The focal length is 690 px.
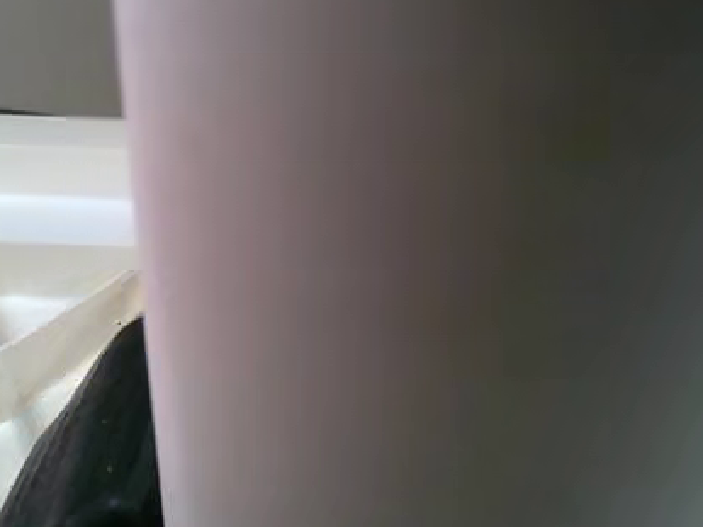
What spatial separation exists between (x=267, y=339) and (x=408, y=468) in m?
0.017

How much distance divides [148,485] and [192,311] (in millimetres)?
17

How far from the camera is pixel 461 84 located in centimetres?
4.9

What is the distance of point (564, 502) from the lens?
64 mm

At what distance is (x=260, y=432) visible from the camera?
0.061 meters

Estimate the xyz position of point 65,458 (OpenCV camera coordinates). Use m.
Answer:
(-0.027, 0.019, 0.064)

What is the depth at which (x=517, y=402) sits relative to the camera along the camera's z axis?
2.33 inches

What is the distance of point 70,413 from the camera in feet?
0.230

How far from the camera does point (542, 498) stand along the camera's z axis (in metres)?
0.064

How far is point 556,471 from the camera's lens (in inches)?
2.46

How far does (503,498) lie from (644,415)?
1.4 centimetres

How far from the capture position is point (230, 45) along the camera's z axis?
51 mm

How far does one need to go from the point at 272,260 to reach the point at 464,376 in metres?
0.019

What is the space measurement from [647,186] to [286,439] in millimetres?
36

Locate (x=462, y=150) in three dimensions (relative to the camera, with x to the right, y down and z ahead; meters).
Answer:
(0.008, -0.008, 0.051)

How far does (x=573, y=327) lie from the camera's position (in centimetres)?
5.6

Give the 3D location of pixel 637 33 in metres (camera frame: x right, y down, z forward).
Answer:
(0.019, -0.016, 0.048)

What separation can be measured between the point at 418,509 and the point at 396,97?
0.037 metres
